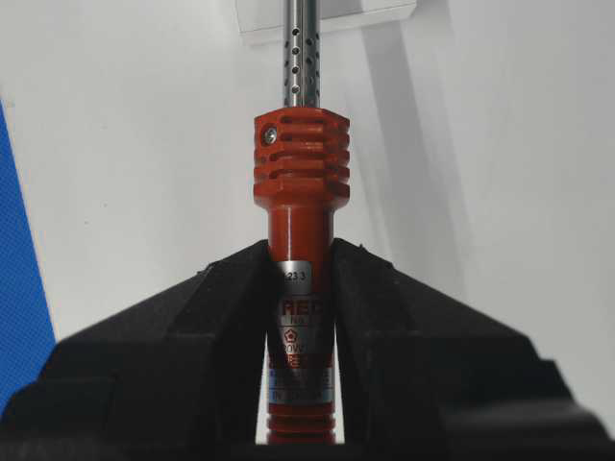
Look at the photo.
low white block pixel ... x=365, y=14
